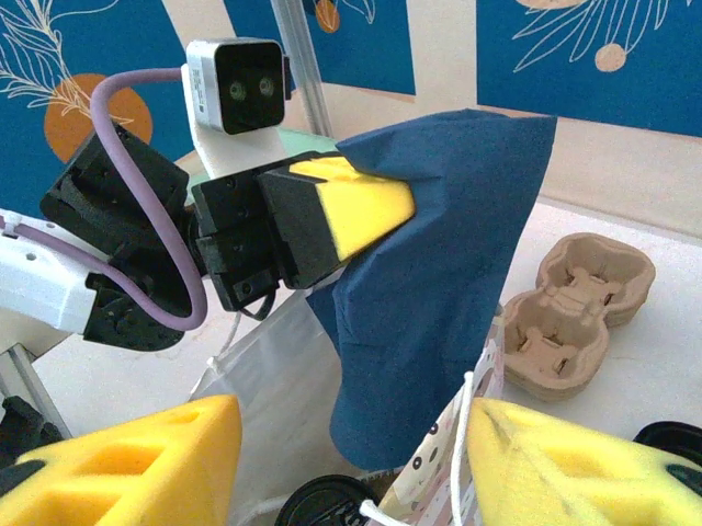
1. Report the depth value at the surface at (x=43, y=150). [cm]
63.7 cm.
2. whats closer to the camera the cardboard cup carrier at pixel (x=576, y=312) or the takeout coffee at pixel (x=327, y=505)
The takeout coffee.
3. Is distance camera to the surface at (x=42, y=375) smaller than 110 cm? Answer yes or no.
Yes.
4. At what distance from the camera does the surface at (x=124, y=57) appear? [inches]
26.4 in.
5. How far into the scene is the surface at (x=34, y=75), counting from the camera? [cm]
59.8 cm.
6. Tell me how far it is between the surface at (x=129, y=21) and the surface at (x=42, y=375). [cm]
55.9 cm.
